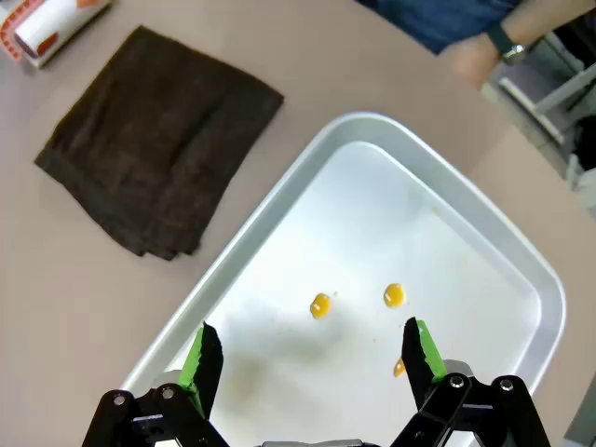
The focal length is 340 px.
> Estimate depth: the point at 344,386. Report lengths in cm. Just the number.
24.0
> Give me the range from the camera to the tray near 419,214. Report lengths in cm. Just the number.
27.4
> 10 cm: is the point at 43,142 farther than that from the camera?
Yes.
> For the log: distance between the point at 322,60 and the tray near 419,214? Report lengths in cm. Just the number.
16.7
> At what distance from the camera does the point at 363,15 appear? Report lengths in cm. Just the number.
31.0
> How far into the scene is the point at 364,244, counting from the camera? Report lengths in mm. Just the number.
262
